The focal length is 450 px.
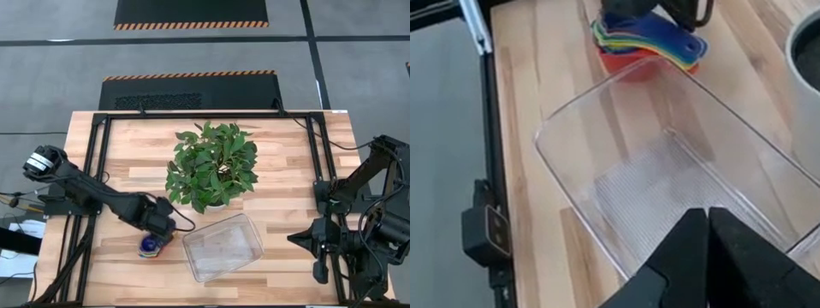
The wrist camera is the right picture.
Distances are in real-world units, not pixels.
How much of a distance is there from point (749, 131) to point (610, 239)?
19.0 centimetres

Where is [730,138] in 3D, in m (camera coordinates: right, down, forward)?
(0.129, -0.017, 0.487)

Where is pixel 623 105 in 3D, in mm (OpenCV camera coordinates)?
(12, -59, 552)

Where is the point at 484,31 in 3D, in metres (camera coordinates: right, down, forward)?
(-0.185, -0.176, 0.666)

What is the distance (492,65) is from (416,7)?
0.651ft

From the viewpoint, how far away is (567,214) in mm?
481

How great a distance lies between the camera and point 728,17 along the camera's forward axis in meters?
0.603

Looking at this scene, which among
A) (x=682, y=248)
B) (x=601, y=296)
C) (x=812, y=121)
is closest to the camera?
(x=682, y=248)

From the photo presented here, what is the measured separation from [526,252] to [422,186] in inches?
53.30

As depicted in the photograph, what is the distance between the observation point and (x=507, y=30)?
2.269 feet

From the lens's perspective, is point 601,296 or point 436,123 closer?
point 601,296

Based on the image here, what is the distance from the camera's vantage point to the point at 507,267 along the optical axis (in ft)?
1.503

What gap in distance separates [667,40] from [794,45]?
0.163 metres

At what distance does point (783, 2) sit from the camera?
0.597 metres

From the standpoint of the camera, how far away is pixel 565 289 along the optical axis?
434 mm

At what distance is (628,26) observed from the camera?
0.496 m

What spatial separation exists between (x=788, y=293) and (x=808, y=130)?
356 millimetres

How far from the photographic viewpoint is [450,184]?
5.441 feet

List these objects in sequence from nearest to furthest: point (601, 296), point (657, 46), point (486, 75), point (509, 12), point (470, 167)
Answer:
point (601, 296) → point (657, 46) → point (486, 75) → point (509, 12) → point (470, 167)

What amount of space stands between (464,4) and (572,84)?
20.9 centimetres

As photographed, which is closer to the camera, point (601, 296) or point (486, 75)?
point (601, 296)

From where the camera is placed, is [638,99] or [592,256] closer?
[592,256]

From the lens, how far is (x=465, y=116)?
1834 millimetres
